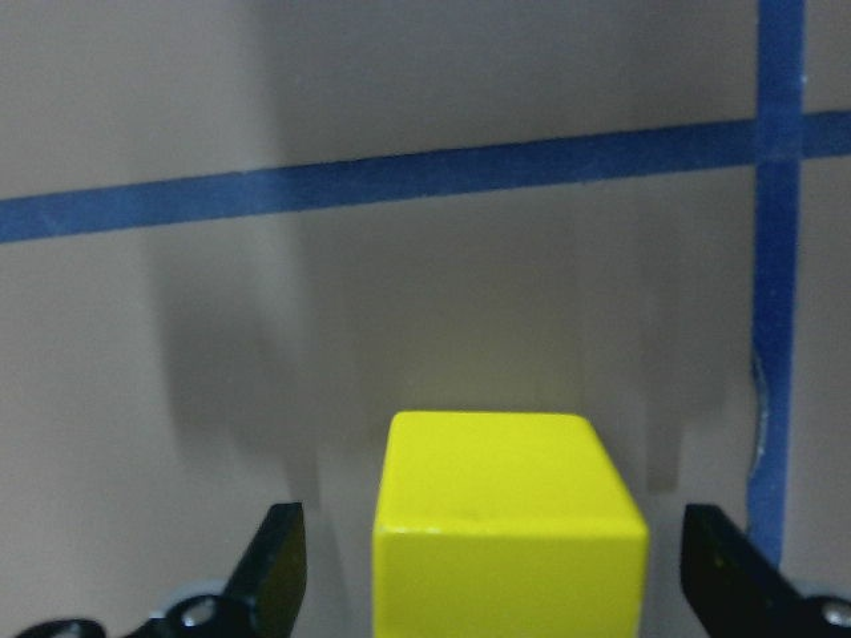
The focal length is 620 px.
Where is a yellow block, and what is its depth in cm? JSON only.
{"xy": [509, 532], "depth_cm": 12.1}
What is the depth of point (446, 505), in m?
0.127
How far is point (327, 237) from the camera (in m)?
0.157
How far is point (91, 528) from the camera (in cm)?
18.1
